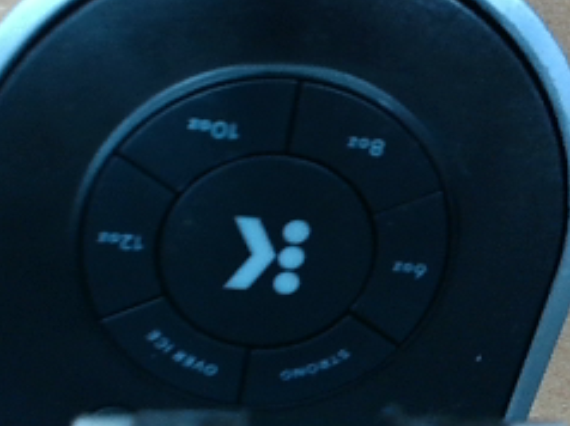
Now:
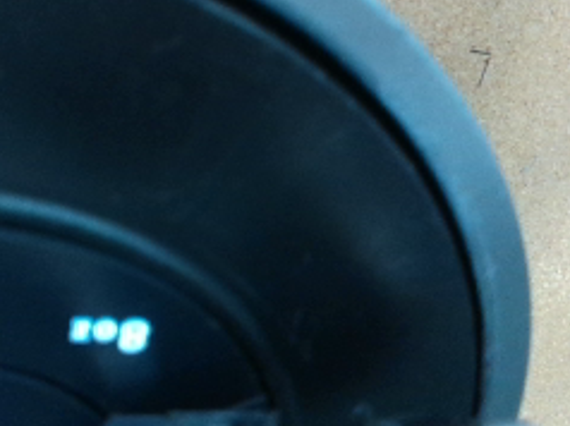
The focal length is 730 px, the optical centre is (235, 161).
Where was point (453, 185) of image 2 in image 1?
[549, 72]
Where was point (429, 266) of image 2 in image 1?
[538, 117]
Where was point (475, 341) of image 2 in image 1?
[567, 165]
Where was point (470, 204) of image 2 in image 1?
[559, 83]
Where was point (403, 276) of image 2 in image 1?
[523, 122]
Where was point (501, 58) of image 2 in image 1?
out of view
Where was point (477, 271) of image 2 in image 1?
[566, 124]
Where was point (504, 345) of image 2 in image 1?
out of view
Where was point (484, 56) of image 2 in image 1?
out of view
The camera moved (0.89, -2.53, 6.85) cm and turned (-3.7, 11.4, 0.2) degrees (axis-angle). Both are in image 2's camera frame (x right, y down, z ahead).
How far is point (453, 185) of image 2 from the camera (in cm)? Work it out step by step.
In image 1: (549, 72)
Lens distortion: small
Without the rotation = (549, 72) rotated by (3.7, -11.4, -0.2) degrees = (390, 30)
Disparity in y = 30 - 185 = -155 px
Pixels from centre = 30 - 161 = -131 px
Depth = (focal length × move down - pixels from centre × move ahead) / disparity = (730 × (-2.53) - (-131) × 6.85) / (-155) = (-1846.9 - (-897.35)) / (-155) = -949.55 / (-155) = 6.1 cm
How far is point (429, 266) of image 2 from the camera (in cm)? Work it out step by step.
In image 1: (538, 117)
Lens distortion: small
Without the rotation = (538, 117) rotated by (3.7, -11.4, -0.2) degrees = (380, 73)
Disparity in y = 73 - 266 = -193 px
Pixels from centre = 73 - 161 = -88 px
Depth = (focal length × move down - pixels from centre × move ahead) / disparity = (730 × (-2.53) - (-88) × 6.85) / (-193) = (-1846.9 - (-602.8)) / (-193) = -1244.1 / (-193) = 6.4 cm
